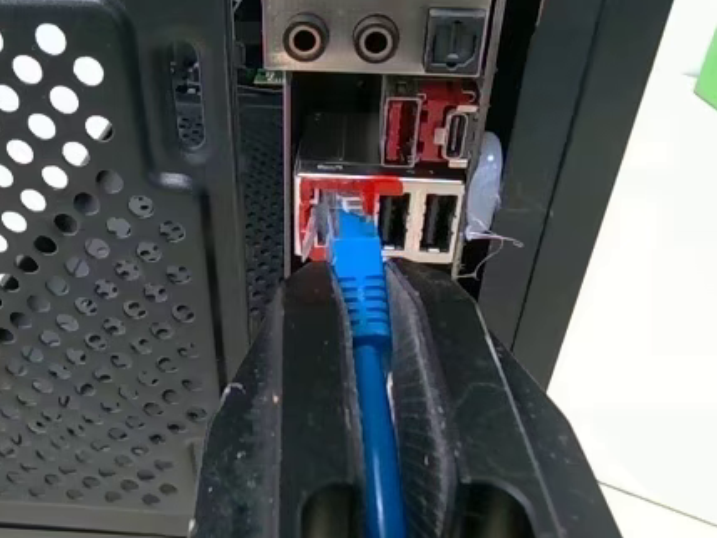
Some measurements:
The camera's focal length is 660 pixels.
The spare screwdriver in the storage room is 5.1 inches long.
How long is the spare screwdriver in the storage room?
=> The spare screwdriver is 5.1 inches long.
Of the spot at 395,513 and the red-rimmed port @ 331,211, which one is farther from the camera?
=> The red-rimmed port @ 331,211, by depth.
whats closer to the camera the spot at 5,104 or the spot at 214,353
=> The spot at 5,104 is nearer.
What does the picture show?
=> A black gripper is around a blue cable whose plug is at a port on the back of a computer, with perforated black metal to the left.
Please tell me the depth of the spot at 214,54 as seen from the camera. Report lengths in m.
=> Close to 0.101 metres.
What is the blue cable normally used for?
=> Connecting to a wired network
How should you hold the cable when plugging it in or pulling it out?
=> By its plug, gently and straight
